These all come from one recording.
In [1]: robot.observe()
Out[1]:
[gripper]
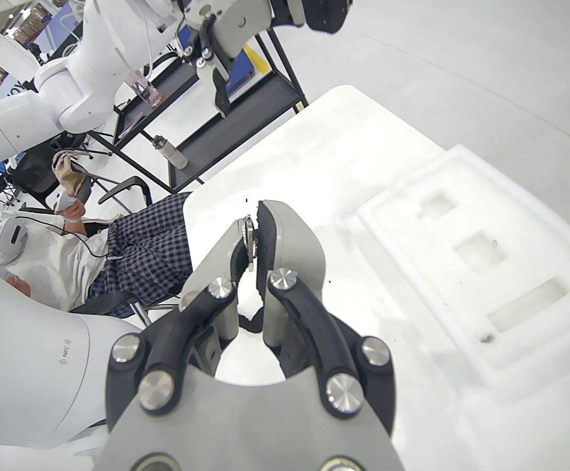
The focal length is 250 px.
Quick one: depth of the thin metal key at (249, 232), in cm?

11.5 cm from the camera.

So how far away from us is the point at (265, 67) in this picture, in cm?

Depth: 224.6 cm.

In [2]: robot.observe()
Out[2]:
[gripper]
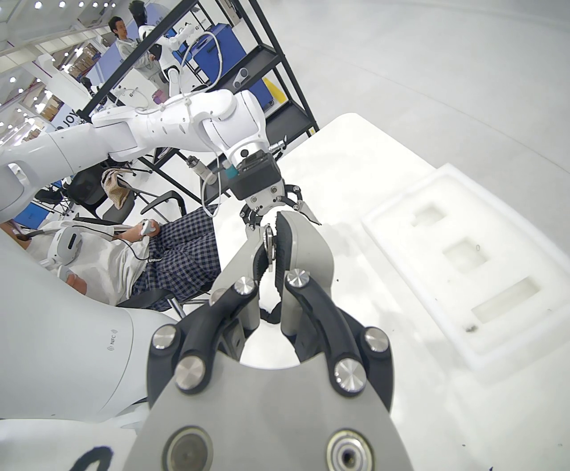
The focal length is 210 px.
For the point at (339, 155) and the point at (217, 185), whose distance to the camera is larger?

The point at (217, 185) is the more distant one.

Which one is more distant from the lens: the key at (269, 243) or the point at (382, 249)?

Probably the point at (382, 249).

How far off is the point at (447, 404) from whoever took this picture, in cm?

Around 28.3 cm.

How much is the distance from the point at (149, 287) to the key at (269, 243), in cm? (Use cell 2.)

That's roughly 88.5 cm.

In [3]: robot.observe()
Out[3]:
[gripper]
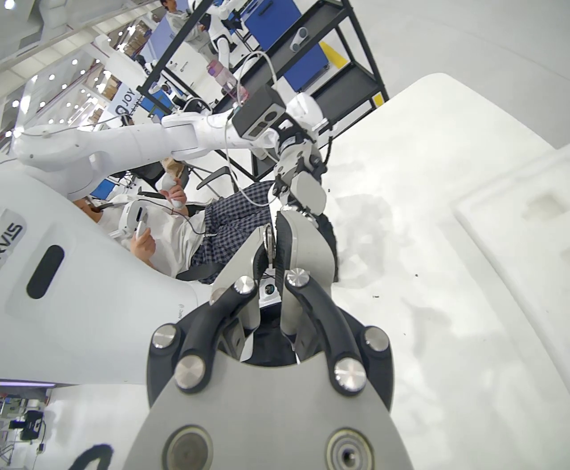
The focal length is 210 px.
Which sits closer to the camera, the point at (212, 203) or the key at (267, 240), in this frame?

Going with the key at (267, 240).

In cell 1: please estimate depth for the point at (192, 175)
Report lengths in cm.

Roughly 121.9 cm.

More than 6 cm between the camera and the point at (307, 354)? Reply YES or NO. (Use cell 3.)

YES

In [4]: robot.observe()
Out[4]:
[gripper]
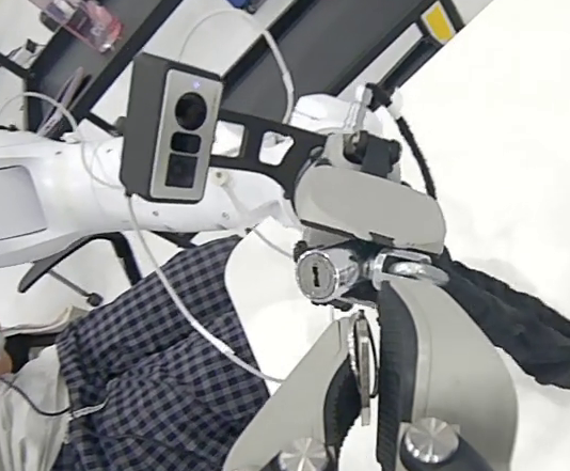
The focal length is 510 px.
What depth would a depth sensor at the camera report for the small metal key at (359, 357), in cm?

That's 11.2 cm.

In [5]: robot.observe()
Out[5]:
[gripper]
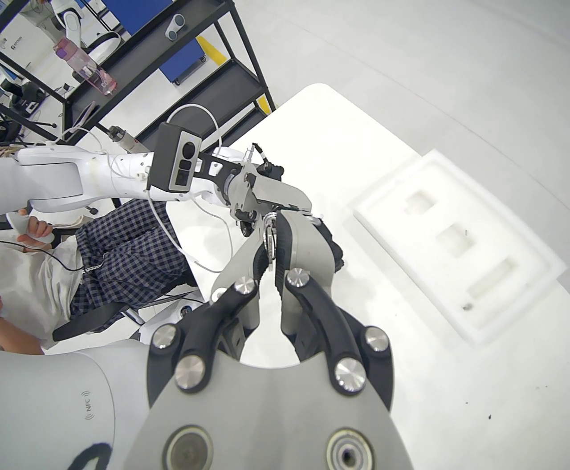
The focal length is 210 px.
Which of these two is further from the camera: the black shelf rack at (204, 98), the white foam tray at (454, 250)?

The black shelf rack.

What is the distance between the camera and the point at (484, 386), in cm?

About 31.5 cm.

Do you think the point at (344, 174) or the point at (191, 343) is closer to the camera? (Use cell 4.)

The point at (344, 174) is nearer.

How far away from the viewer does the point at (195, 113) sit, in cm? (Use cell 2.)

That's 34.4 cm.

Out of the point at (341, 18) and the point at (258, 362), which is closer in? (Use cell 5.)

Pretty sure it's the point at (258, 362).

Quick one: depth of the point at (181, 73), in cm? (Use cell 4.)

I'd estimate 26.5 cm.

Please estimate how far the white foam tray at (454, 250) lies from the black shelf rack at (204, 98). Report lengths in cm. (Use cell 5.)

About 128.6 cm, straight-line.

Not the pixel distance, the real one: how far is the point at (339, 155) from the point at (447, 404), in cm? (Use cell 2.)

It comes to 59.1 cm.

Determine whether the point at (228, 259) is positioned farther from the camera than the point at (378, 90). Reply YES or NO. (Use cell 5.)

NO

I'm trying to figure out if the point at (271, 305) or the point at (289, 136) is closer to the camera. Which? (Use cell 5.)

Closer: the point at (271, 305)

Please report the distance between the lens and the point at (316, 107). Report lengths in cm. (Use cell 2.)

The depth is 201.3 cm.

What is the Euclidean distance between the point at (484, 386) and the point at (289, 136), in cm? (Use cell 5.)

Straight line: 67.5 cm.

